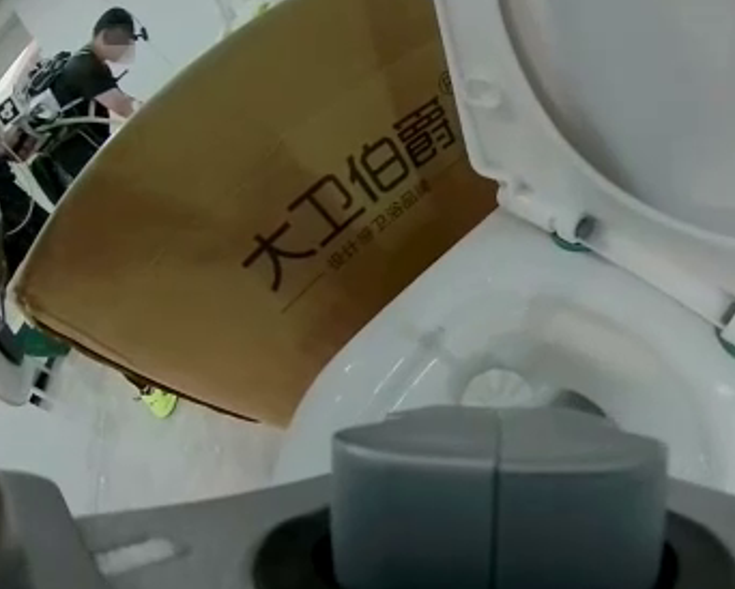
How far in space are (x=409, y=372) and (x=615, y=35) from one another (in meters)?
0.333

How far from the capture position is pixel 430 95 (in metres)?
0.408

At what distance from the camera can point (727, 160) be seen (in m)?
0.083

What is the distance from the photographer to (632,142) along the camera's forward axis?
0.133 meters

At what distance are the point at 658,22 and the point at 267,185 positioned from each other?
0.405m

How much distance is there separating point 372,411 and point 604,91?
33.9cm

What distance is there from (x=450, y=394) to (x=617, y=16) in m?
0.364

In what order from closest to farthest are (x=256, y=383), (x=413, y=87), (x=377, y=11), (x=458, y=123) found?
(x=377, y=11) < (x=413, y=87) < (x=458, y=123) < (x=256, y=383)

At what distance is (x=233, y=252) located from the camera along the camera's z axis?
17.05 inches

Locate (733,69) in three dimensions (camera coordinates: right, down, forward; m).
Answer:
(0.139, -0.101, 0.060)

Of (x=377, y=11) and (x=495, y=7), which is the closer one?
(x=495, y=7)

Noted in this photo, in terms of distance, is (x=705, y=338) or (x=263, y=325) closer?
(x=705, y=338)

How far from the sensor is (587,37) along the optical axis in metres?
0.119

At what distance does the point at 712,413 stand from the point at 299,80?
1.634 feet

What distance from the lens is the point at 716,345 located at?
5.25 inches

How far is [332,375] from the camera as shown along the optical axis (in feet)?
1.068

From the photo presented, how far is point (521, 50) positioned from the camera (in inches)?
6.12

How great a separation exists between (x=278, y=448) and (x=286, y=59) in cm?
85.8

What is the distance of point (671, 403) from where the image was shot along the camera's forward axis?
0.599 feet

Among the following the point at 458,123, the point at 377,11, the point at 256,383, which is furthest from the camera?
the point at 256,383

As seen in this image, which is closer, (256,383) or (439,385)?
(439,385)

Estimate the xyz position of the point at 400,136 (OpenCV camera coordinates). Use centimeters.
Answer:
(3.6, -21.7, 42.9)

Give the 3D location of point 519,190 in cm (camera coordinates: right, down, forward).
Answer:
(12.6, -9.3, 25.2)
